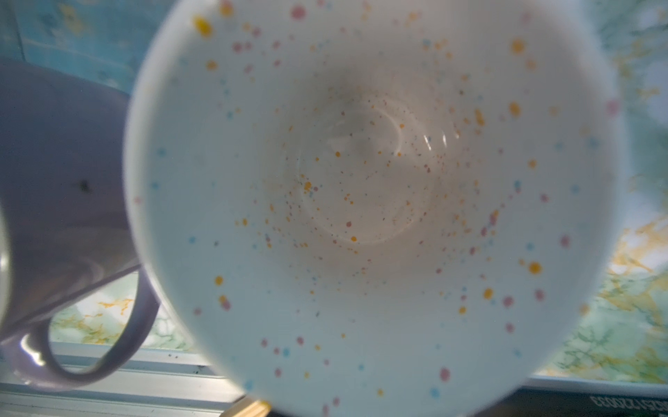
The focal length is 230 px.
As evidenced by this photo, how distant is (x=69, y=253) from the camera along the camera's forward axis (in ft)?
0.229

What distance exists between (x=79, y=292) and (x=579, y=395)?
0.882 ft

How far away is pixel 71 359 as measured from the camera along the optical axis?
17.3 centimetres

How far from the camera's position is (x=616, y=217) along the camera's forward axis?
4.8 centimetres

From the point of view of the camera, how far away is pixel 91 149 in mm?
73

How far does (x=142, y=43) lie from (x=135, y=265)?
4.61 inches

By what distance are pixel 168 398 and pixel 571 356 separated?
283 millimetres

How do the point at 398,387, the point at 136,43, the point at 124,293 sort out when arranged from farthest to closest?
the point at 124,293, the point at 136,43, the point at 398,387

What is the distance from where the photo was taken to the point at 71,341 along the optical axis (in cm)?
17.1

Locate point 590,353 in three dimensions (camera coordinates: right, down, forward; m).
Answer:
(0.157, 0.091, 0.150)

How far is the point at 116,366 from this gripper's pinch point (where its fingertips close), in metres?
0.103

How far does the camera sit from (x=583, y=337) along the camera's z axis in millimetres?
148

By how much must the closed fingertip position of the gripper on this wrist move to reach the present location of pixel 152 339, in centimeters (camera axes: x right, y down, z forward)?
(-14.0, 4.0, 7.2)

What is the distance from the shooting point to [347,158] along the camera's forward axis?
0.128m

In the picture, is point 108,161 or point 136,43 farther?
point 136,43

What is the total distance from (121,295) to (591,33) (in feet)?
1.045

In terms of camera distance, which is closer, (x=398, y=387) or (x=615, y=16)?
(x=398, y=387)

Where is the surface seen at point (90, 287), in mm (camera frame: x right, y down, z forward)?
(-90, 27, 82)

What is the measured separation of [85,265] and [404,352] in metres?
0.103

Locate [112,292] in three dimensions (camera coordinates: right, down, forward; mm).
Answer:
(-163, 58, 162)

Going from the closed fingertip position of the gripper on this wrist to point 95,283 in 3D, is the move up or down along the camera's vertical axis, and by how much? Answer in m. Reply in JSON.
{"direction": "up", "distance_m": 0.024}

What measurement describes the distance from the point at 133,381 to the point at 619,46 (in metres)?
0.364

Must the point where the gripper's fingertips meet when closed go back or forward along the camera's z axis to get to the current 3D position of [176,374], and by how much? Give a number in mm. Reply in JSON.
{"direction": "forward", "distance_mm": 76}

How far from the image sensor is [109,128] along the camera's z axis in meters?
0.080

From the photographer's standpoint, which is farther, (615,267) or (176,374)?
(176,374)

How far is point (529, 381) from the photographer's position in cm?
15.6

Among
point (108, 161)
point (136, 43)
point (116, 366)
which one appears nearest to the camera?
point (108, 161)
